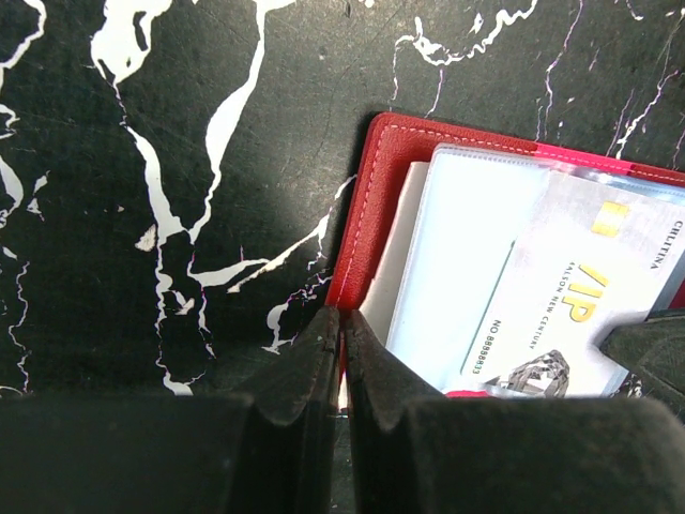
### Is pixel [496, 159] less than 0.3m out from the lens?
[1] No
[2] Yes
2

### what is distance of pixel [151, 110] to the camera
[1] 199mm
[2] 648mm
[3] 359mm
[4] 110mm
4

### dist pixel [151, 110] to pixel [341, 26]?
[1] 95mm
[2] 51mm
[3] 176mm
2

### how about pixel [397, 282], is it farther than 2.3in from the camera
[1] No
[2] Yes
2

